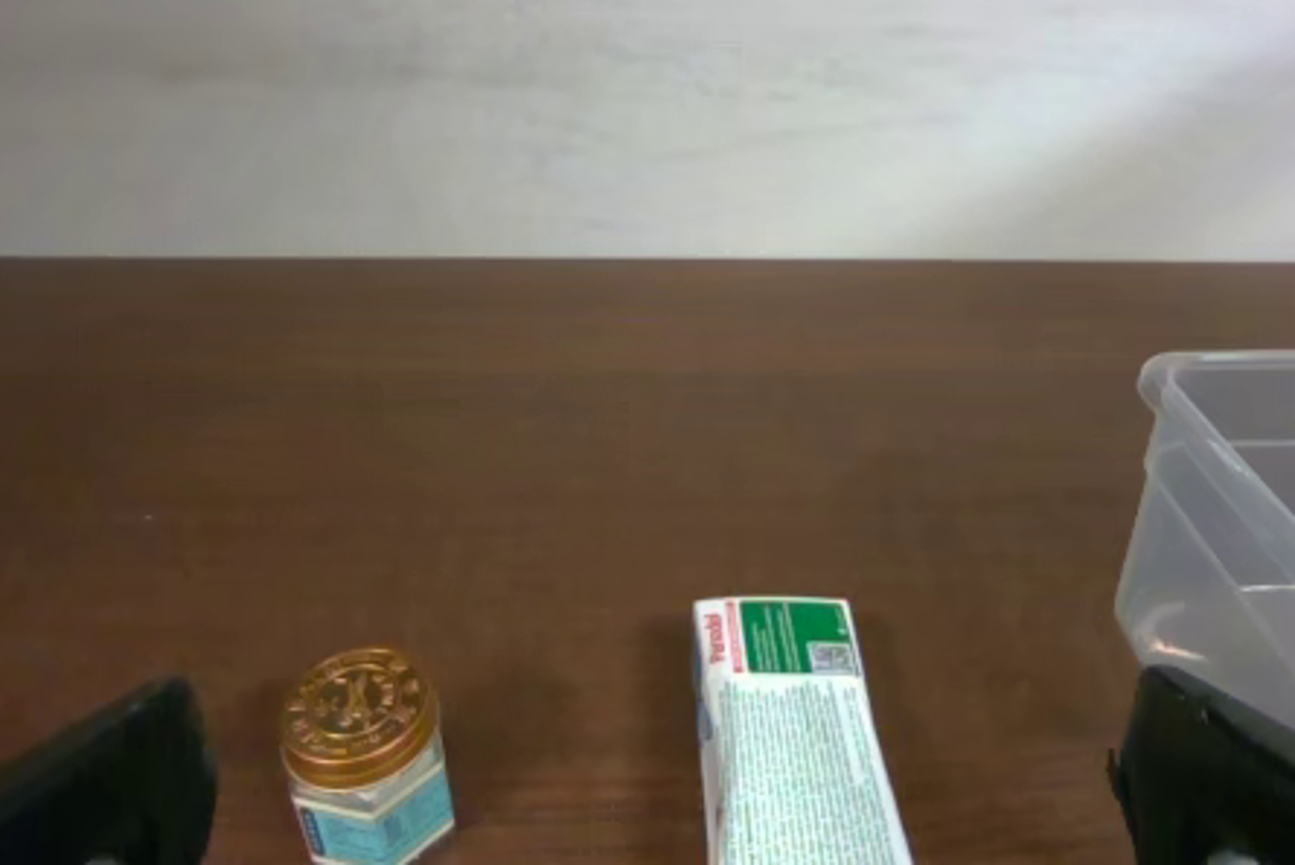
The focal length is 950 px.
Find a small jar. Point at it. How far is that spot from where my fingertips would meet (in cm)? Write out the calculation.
Where the fingertips would meet: pixel (663, 723), depth ≈ 9.5 cm
Small jar: pixel (365, 755), depth ≈ 23.5 cm
Forward = object depth - fingertip depth = 23.5 - 9.5 = 14.0 cm
Right of the fingertips ≈ -7.6 cm
Down from the fingertips ≈ 5.8 cm
Straight-line distance = √(forward² + right² + down²) = √(14.0² + (-7.6)² + 5.8²) = 17.0 cm
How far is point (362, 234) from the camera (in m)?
0.620
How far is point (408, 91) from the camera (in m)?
0.574
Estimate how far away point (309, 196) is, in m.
0.607
